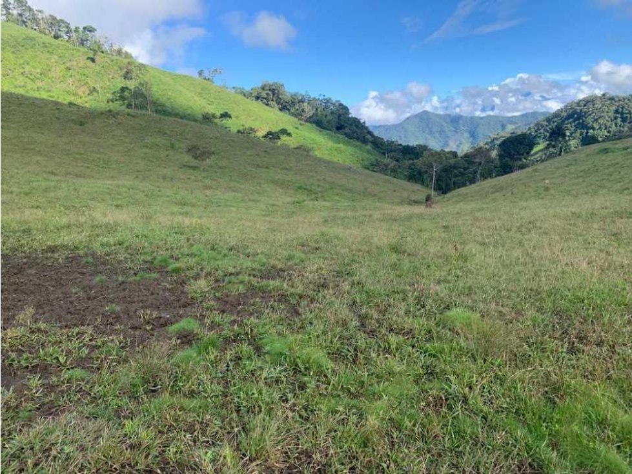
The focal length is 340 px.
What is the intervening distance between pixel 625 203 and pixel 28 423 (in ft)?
82.5

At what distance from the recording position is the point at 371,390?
165 inches

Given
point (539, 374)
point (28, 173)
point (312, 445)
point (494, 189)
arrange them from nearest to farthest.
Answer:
point (312, 445)
point (539, 374)
point (28, 173)
point (494, 189)

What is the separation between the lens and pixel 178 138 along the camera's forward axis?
5753 centimetres

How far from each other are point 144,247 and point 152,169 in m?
34.5

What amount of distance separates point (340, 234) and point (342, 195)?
3319cm

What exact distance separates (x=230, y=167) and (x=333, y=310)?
156 ft

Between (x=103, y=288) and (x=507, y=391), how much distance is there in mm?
7798

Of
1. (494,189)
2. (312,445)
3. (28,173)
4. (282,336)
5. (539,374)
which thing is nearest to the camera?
(312,445)

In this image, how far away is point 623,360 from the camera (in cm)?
468

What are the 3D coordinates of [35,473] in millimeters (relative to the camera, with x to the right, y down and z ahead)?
(-2420, 2039, 2939)

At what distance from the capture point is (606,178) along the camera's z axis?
31938 millimetres

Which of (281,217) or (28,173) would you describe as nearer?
(281,217)

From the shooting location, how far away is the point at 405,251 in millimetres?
11461

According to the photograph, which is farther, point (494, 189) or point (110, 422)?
point (494, 189)

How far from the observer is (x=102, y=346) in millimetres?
5078

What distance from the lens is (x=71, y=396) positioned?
3.96 meters

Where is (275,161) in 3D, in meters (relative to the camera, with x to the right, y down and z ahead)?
(-7.03, -13.12, 59.00)

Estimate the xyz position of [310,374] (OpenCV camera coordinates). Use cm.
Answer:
(-7, 182, 453)

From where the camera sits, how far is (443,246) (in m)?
12.1

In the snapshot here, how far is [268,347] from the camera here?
5090 mm

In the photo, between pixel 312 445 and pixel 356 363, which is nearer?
pixel 312 445

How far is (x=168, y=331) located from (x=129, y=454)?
2639 mm
